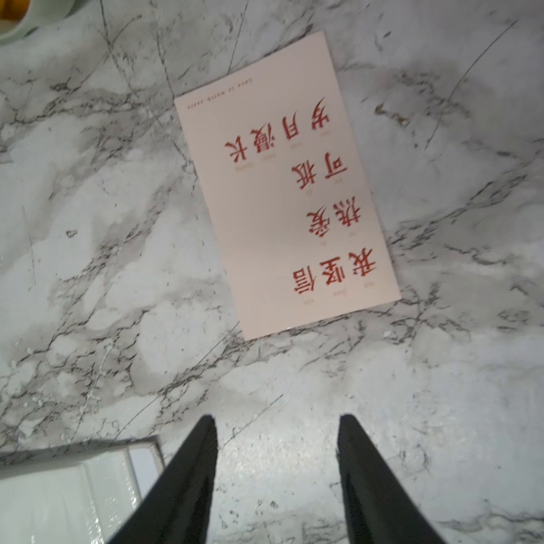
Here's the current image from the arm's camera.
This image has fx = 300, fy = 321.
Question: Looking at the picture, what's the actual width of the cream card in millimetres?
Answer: 95 mm

